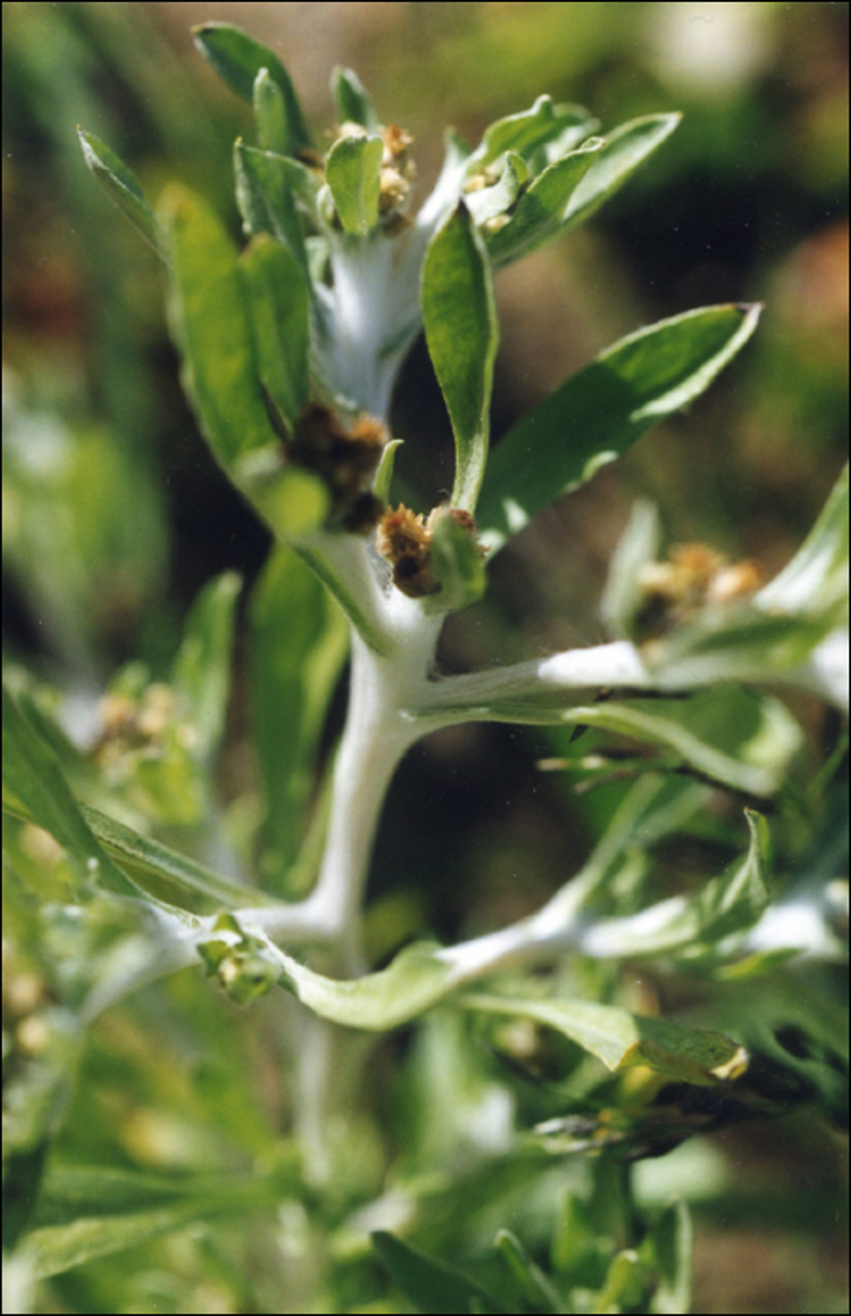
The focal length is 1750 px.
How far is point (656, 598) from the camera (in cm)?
8.1
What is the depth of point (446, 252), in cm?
6.8
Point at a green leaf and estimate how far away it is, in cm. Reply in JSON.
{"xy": [292, 698], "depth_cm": 10.3}
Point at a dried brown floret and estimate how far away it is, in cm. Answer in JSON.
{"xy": [340, 463], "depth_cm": 6.6}
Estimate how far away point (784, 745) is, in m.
0.10
